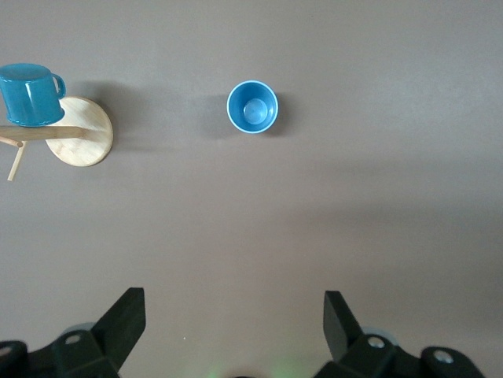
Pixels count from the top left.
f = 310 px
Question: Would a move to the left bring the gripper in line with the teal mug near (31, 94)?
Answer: yes

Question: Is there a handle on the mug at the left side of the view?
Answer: Yes, it has one.

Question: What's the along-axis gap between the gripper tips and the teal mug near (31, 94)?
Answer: approximately 0.278 m

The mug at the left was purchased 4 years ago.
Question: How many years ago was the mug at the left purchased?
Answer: The mug at the left was purchased 4 years ago.

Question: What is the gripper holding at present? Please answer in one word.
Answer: Nothing

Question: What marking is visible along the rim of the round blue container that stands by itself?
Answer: A thin, pale band runs around its rim.

